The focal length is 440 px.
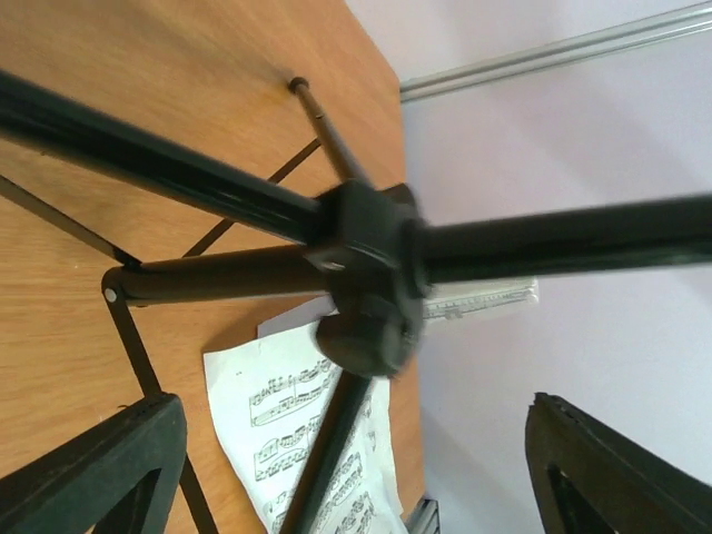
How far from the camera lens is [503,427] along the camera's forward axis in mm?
709

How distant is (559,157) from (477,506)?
1.935ft

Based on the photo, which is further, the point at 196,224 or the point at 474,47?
the point at 474,47

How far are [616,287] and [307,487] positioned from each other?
0.653 m

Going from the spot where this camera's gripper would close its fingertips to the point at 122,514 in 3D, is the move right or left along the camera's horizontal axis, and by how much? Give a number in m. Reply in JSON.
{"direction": "left", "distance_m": 0.043}

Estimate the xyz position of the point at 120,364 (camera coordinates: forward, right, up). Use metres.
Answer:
(0.231, -0.124, -0.054)

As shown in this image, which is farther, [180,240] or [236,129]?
[236,129]

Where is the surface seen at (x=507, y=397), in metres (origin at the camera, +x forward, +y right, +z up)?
(0.709, 0.254, -0.219)

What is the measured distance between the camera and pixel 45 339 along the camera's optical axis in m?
0.198

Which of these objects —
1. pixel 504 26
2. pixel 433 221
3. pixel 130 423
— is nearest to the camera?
pixel 130 423

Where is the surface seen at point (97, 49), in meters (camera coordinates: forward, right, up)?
(0.234, -0.139, 0.116)

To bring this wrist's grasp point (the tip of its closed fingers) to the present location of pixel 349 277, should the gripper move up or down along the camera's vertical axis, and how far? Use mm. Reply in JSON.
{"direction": "up", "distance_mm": 30}

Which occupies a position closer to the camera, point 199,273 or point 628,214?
point 628,214

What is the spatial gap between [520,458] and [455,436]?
10.5 centimetres

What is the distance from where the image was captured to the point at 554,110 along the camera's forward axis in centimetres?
70.6

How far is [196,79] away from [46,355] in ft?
0.665

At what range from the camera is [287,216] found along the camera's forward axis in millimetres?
109

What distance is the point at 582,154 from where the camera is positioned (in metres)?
0.686

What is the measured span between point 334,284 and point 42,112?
7.5cm

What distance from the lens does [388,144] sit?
0.685 meters

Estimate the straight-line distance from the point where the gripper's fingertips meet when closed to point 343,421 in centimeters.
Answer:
5.6

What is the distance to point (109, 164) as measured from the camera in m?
0.090

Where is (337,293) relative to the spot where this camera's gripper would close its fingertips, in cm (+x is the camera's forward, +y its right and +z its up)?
(2.6, -0.5, 2.6)

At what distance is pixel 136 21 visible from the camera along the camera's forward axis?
0.260 m

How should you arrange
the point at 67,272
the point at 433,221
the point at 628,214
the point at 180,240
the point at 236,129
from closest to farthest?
the point at 628,214, the point at 67,272, the point at 180,240, the point at 236,129, the point at 433,221

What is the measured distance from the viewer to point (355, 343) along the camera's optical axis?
0.366 feet

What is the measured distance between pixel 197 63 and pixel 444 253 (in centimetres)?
26.5
